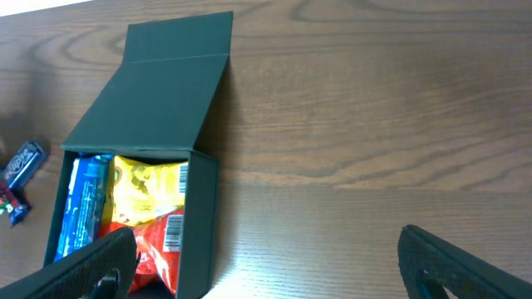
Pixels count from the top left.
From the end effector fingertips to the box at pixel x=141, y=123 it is 0.314m.
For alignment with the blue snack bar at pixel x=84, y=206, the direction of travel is left.
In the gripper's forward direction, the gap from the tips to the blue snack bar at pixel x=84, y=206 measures 0.210m.
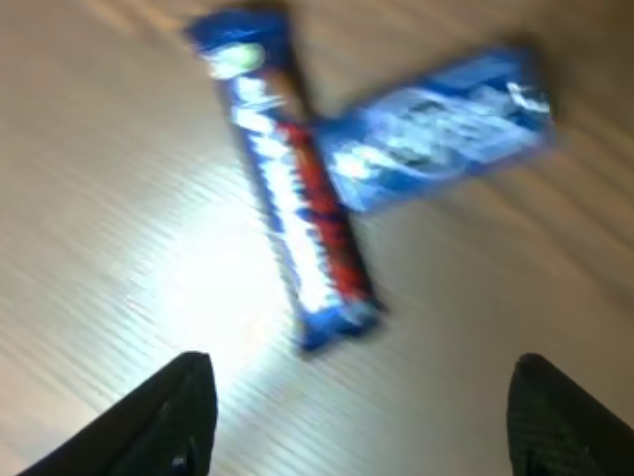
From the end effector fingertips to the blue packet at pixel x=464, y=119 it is 0.127m.
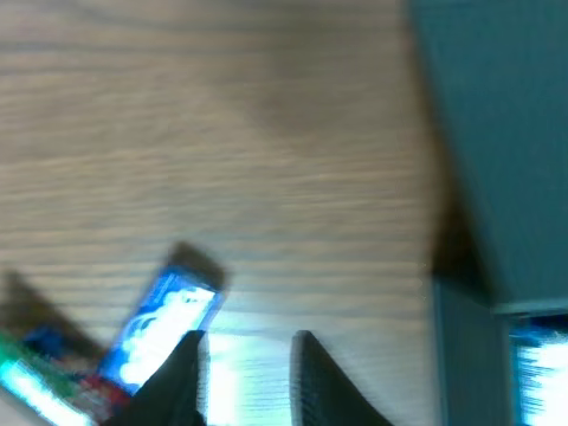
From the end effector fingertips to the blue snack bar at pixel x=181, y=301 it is 0.135m.
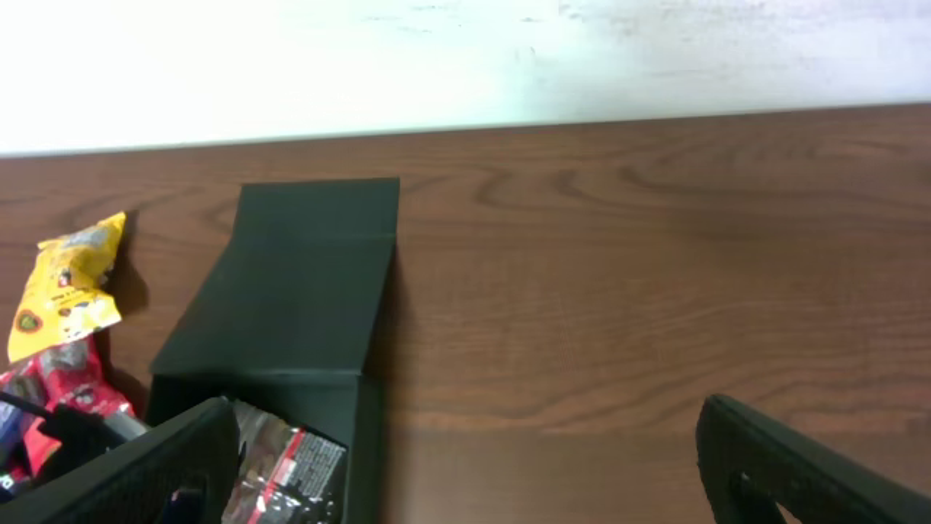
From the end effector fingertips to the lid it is 0.415m.
